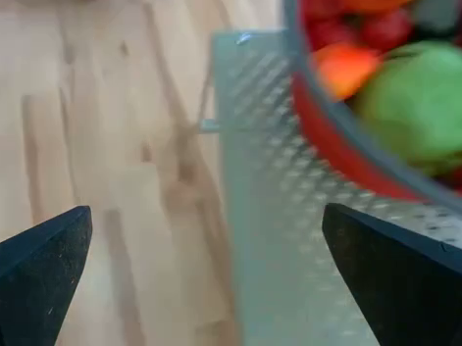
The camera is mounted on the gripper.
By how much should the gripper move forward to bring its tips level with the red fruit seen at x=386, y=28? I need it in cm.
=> That'd be 8.9 cm.
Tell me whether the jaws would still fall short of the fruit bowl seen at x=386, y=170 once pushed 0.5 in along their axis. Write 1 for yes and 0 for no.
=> 1
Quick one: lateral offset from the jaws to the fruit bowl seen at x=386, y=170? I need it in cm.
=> Close to 7.1 cm right.
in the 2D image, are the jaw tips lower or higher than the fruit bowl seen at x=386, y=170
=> The jaw tips are lower in the 2D image.
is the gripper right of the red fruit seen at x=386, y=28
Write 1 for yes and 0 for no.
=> 0
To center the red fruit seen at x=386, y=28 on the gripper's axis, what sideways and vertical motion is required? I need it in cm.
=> You'd move 9.7 cm right and 6.6 cm up.
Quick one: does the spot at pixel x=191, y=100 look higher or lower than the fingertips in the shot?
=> The spot at pixel x=191, y=100 is higher in the shot.
